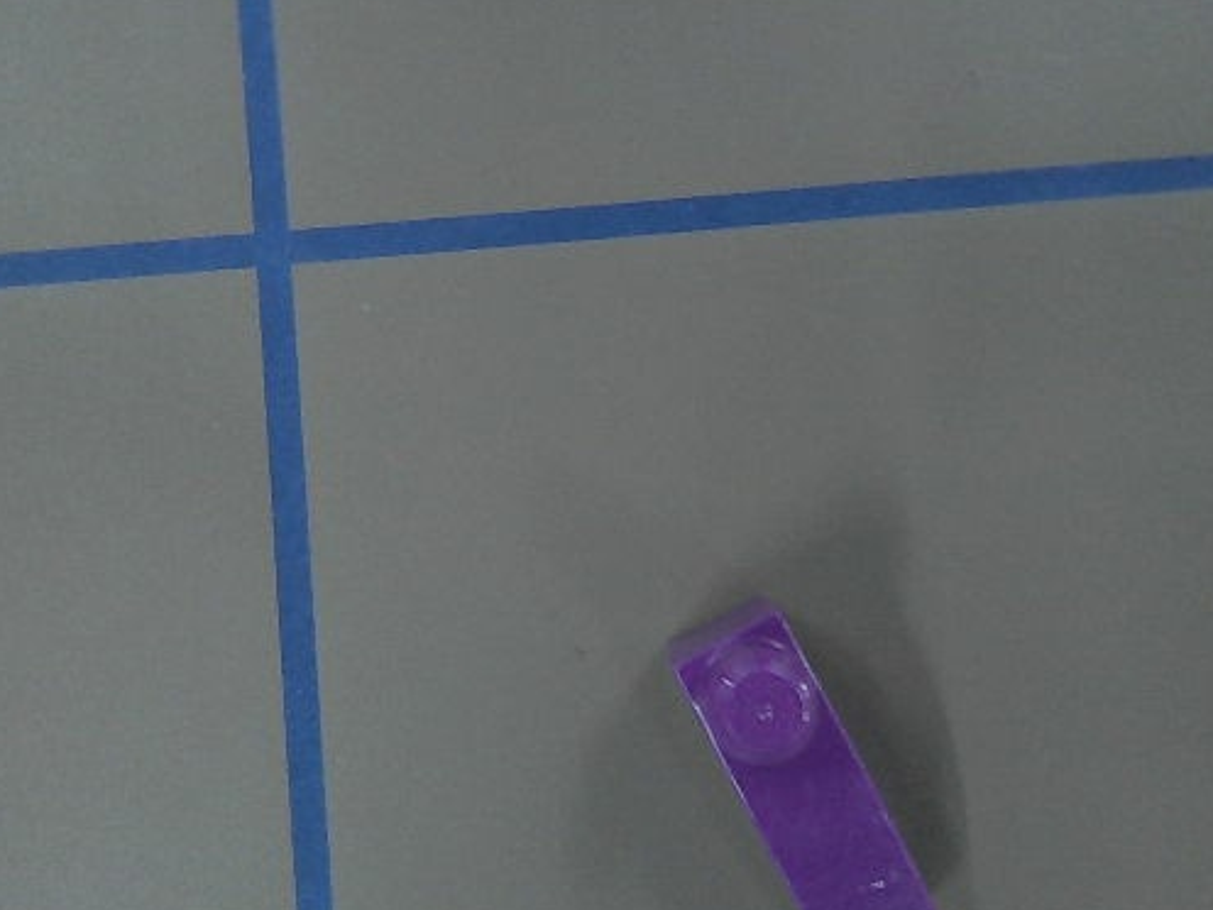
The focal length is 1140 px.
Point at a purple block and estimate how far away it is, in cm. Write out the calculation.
Position in the image: (805, 788)
Edge pixels: (751, 816), (859, 759)
Span in the image = √((859 − 751)² + (816 − 759)²) = 122 px
Physical span ≈ 3.0 cm
Distance from the camera = focal length × physical span / span in the image = 1140 × 3.0 / 122 = 28.0 cm
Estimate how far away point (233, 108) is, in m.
0.329
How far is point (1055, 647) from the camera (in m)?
0.319
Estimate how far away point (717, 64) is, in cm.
32.9
